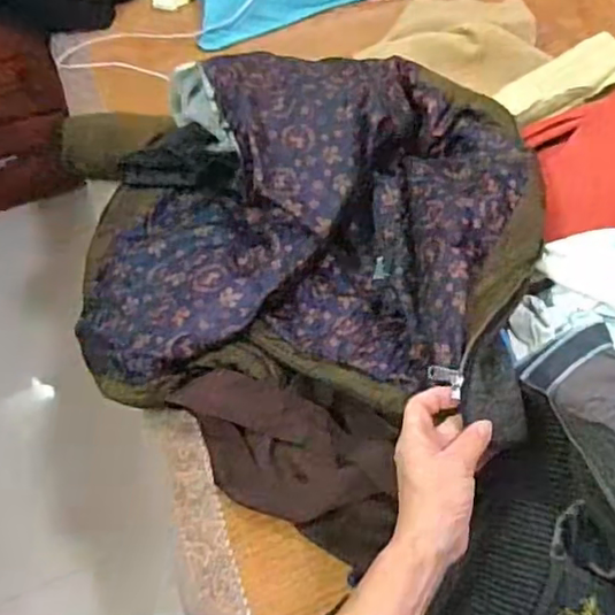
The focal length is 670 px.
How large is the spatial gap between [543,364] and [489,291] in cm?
9.5

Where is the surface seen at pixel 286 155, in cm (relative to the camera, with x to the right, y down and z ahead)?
(-1.9, -18.5, 80.8)

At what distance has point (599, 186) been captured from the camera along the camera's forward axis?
82.2 centimetres

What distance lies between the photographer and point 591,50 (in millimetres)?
996

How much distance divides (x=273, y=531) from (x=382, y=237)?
0.35 meters

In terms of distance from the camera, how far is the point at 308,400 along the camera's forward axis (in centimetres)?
77.4

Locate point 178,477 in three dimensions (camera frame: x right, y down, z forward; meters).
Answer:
(-0.136, 0.187, 0.785)

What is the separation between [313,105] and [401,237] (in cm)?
19.9

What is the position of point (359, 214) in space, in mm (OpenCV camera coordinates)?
(76, -128, 899)

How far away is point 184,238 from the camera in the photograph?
0.92 meters

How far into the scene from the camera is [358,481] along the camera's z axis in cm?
73.5

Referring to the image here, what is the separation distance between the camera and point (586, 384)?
664mm

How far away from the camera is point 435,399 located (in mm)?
554

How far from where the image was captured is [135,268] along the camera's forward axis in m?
0.91

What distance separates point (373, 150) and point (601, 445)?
46.8 centimetres

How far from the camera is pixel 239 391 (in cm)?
77.8

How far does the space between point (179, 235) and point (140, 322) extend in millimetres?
164
